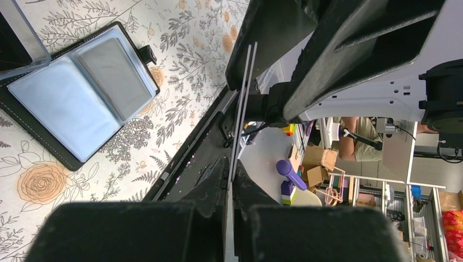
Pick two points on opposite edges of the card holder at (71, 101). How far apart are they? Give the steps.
True size ≈ 15.6 cm
Opposite edges: (30, 133), (131, 40)
Size in the image = √((131 − 30)² + (133 − 40)²) = 137 px
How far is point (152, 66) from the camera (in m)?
0.338
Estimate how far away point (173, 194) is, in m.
0.382
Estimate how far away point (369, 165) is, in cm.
416.8
